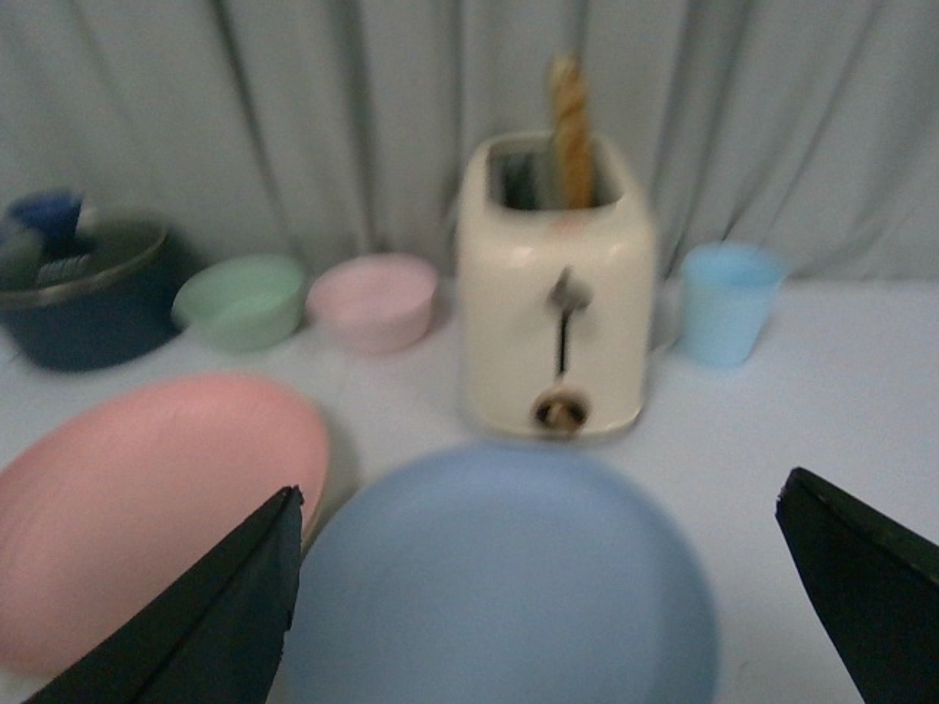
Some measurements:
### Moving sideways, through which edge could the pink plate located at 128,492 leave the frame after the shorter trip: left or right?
Left.

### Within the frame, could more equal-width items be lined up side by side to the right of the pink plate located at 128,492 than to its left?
Yes.

